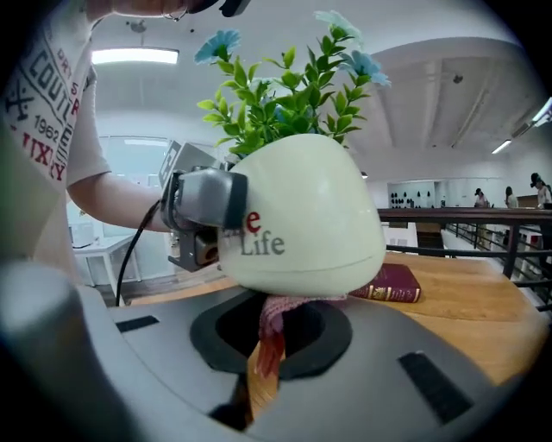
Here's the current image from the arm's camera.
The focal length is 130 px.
Looking at this photo, what's the depth of the pot near (301, 215) in meters? Digits only.
Answer: 0.065
Guess how far the spot at (259, 264) is from the lens. (Unit: meters) Digits only.
Answer: 0.075
How much more remote from the camera is the spot at (182, 120) than the spot at (164, 191) in meters? Digits only.
Answer: 1.550
Tell me the distance between the camera and the spot at (348, 230). (Unit: meters) Digits only.
Answer: 0.064
Tell me if the spot at (216, 192) is farther away than the spot at (178, 170). Return a boolean.
Answer: False
Give me the direct distance from the pot near (301, 215) to the spot at (178, 170). (Unit: meters) Digits only.
Answer: 0.137
